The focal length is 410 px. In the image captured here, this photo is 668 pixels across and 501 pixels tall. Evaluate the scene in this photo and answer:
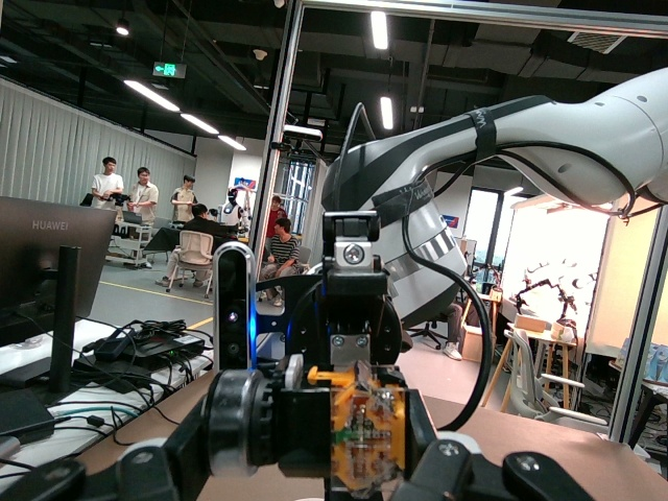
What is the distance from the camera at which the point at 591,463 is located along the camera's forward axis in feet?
3.431

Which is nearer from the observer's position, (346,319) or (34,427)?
(346,319)

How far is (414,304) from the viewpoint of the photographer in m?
0.393

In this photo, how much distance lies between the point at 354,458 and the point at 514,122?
16.39 inches

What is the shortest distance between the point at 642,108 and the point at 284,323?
448 millimetres

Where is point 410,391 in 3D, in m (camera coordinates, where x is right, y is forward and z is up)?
(0.027, 0.151, -0.051)

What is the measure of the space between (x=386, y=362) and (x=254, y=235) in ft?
3.807

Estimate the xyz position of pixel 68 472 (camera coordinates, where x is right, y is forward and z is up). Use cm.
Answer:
(-6.9, 10.2, -5.5)

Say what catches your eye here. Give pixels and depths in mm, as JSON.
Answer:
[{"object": "switch", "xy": [360, 423], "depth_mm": 128}]

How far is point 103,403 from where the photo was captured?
91.6cm

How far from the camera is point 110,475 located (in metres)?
0.111

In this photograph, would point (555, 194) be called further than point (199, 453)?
Yes

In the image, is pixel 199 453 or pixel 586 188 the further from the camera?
pixel 586 188

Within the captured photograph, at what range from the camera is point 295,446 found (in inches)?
5.10

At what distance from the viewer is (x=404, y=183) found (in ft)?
1.350

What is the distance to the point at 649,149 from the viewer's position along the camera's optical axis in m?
0.432

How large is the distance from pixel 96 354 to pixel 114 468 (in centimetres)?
116.1

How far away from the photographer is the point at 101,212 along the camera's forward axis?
1119 millimetres
